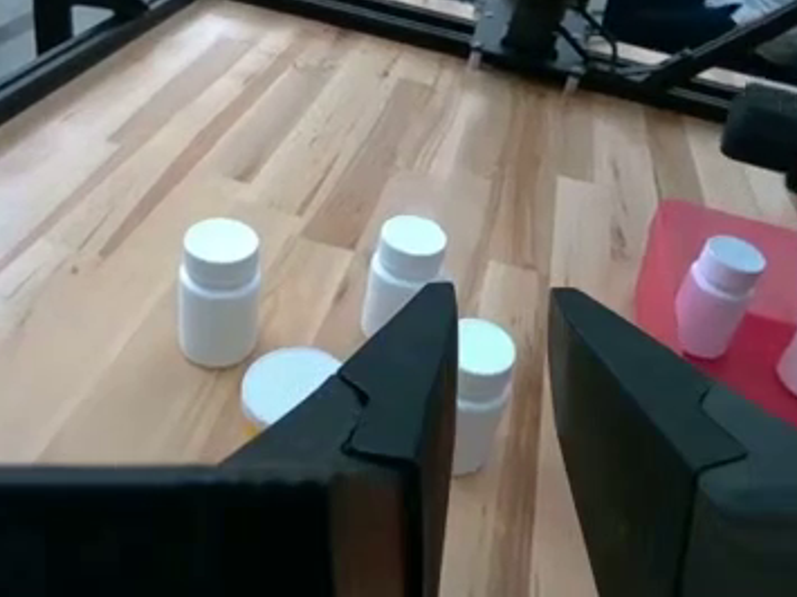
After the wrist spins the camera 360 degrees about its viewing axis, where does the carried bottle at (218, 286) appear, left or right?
left
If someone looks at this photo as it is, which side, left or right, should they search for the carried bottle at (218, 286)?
left
